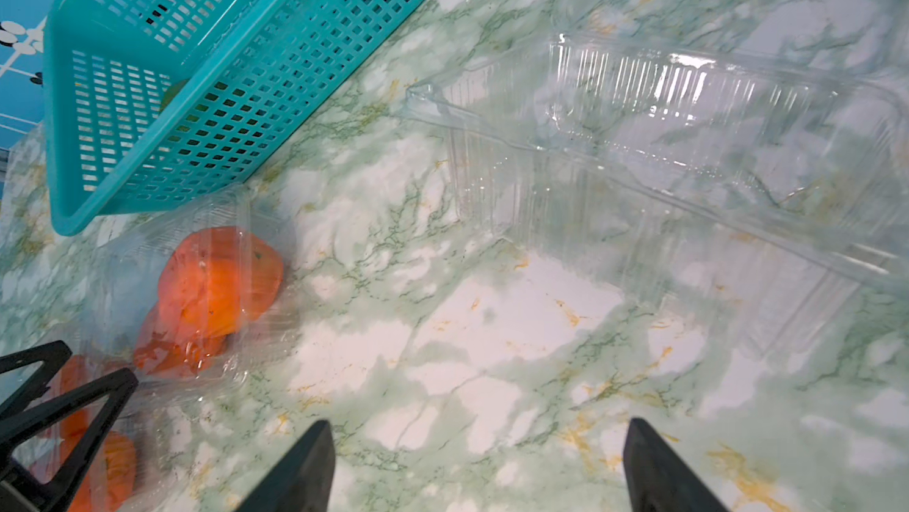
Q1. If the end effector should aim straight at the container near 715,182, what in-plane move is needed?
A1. Right by 5.1 inches / up by 0.1 inches.

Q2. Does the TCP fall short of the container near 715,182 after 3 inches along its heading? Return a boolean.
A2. True

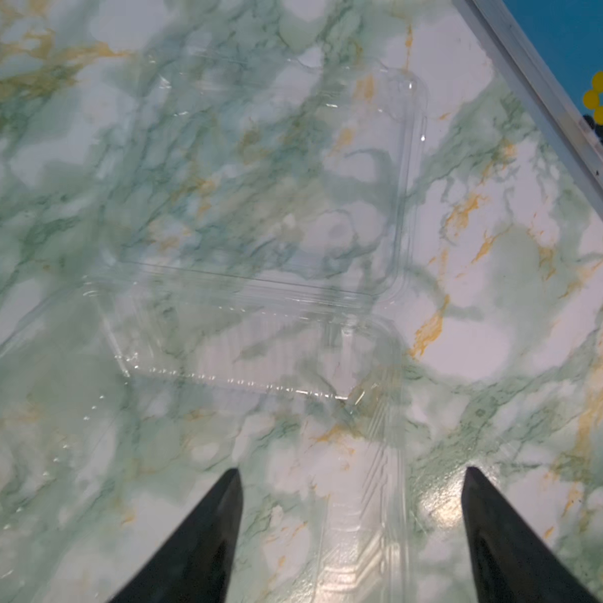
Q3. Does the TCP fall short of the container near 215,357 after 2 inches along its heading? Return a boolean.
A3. True

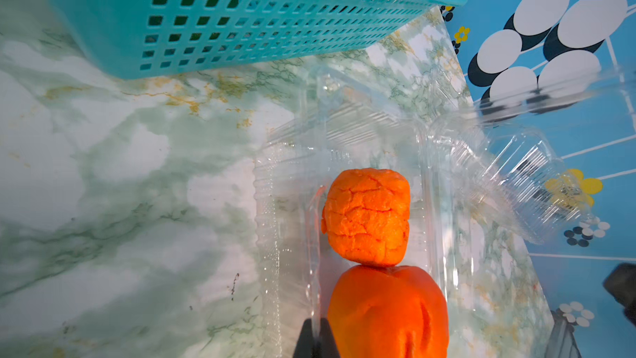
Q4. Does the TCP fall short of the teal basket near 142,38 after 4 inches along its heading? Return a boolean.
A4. False

